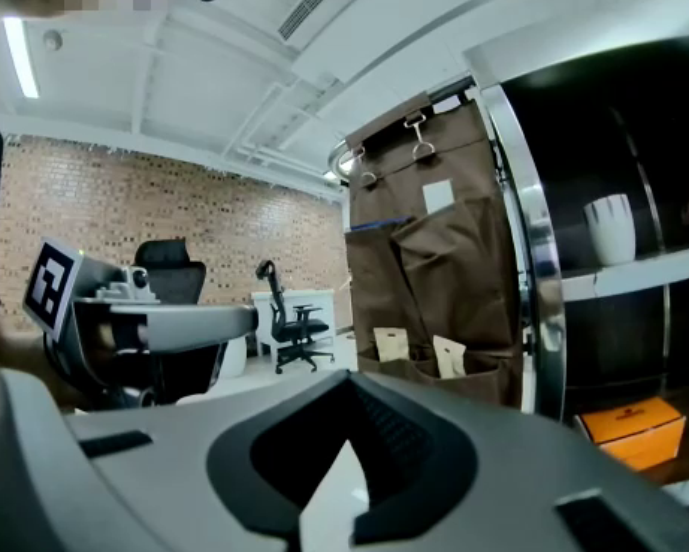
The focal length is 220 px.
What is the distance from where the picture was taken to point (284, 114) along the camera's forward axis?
7.141ft

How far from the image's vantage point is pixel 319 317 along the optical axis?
9.092ft

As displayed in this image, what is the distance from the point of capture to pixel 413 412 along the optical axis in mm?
72

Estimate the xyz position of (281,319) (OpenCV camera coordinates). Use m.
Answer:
(-0.618, 0.433, 2.196)

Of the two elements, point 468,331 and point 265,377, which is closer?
point 468,331

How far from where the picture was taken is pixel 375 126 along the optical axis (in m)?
0.30

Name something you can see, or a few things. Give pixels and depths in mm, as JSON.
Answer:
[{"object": "organizer", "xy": [449, 262], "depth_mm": 224}]

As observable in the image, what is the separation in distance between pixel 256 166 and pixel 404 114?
3.16 meters

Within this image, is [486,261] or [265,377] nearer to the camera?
[486,261]

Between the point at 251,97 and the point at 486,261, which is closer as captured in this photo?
the point at 486,261

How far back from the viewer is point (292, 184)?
322.8 centimetres

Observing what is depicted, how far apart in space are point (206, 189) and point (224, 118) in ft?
2.87

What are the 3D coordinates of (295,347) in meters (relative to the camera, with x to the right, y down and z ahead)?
(-0.529, 0.775, 2.381)

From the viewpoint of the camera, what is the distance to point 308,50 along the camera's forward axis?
1.22m

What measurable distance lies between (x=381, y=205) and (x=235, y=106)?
2.63 m

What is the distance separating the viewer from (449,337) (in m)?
0.26

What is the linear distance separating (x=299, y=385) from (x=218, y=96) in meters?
2.80

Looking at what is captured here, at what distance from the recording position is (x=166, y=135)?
2050mm
